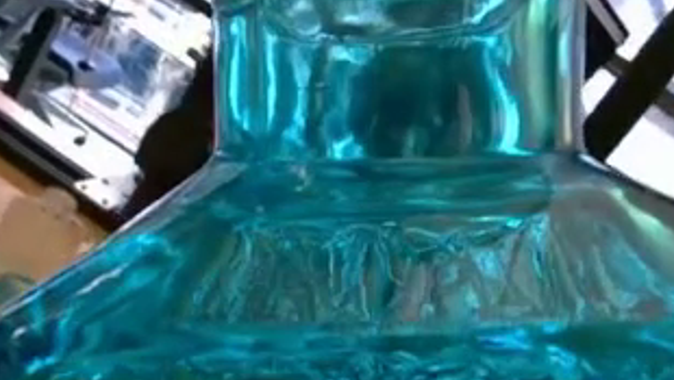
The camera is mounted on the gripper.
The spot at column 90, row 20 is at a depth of 254.9 centimetres.
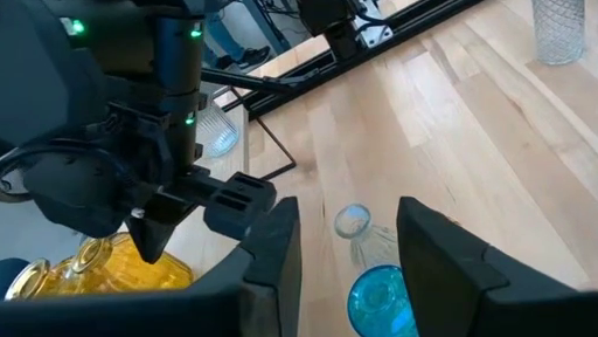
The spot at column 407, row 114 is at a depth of 57.4 centimetres.
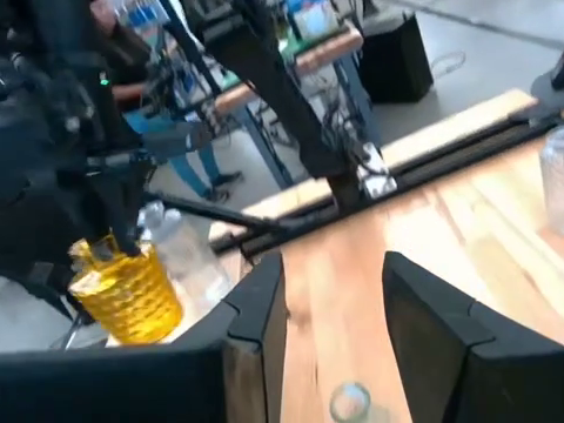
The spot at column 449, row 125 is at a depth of 79.0 centimetres.
